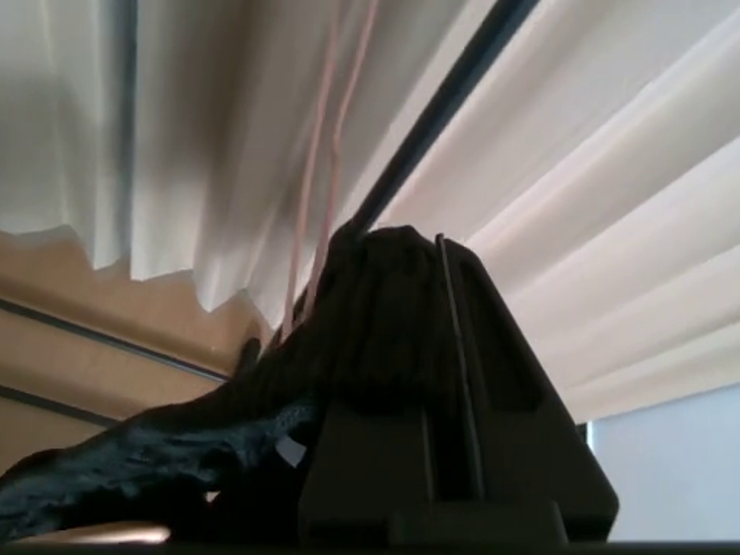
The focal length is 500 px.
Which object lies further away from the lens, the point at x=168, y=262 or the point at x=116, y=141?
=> the point at x=168, y=262
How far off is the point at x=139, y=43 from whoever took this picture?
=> 61.2cm
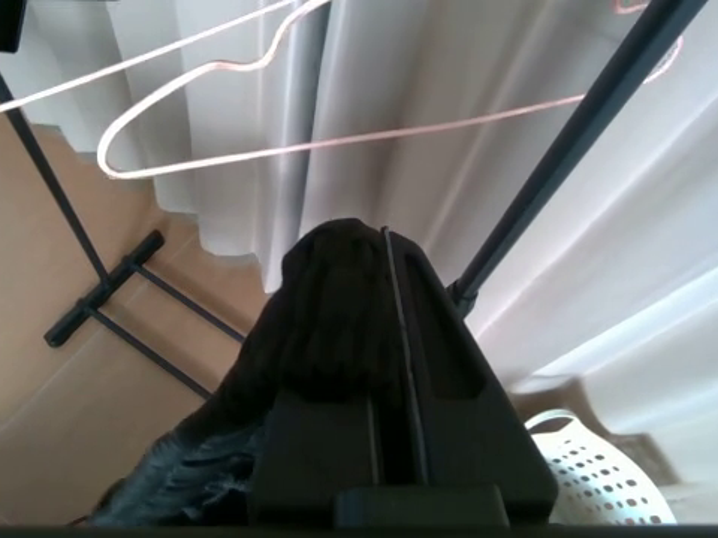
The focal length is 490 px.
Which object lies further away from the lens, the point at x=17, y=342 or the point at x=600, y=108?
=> the point at x=17, y=342
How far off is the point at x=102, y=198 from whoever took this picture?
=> 127.5cm
